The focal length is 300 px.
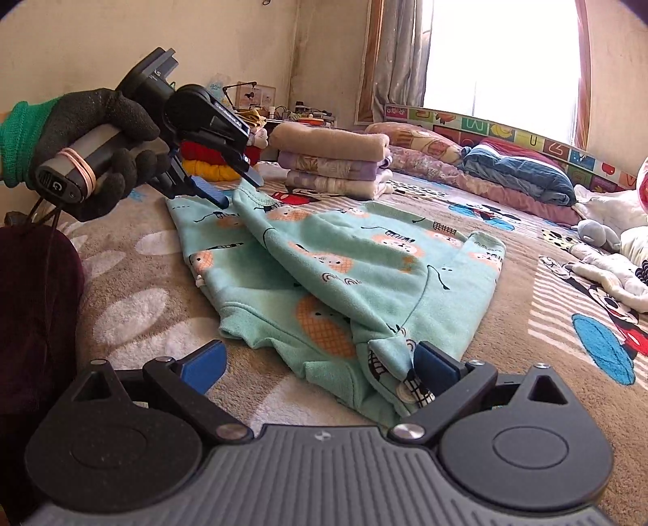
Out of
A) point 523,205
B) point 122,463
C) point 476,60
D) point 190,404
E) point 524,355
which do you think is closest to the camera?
point 122,463

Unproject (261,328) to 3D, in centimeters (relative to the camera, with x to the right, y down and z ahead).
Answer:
(-3.6, 3.4, 18.1)

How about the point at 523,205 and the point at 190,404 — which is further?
the point at 523,205

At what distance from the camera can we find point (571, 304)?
274 mm

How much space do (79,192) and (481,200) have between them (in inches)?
46.28

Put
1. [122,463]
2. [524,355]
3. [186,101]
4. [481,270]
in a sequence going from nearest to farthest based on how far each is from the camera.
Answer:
[122,463] < [524,355] < [186,101] < [481,270]

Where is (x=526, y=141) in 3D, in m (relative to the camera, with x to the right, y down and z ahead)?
(1.142, -0.729, 1.267)

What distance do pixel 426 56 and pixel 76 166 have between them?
199.0 cm

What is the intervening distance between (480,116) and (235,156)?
6.039 ft

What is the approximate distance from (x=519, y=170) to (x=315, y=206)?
3.539 feet

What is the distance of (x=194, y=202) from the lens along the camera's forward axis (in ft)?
1.32

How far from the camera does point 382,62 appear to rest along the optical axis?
5.200ft

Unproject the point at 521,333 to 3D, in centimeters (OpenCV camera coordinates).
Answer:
(16.9, 5.1, 21.0)

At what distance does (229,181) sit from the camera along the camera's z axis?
2.127 feet

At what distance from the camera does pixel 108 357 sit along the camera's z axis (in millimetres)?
146

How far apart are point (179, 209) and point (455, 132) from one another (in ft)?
5.56

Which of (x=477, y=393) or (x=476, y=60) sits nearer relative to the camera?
(x=477, y=393)

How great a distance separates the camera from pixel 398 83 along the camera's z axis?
1571 millimetres

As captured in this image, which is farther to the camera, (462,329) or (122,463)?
(462,329)

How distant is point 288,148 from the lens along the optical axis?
593mm

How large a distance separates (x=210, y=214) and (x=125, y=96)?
195 mm

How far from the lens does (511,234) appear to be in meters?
0.53

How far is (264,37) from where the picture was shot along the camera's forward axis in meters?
1.81
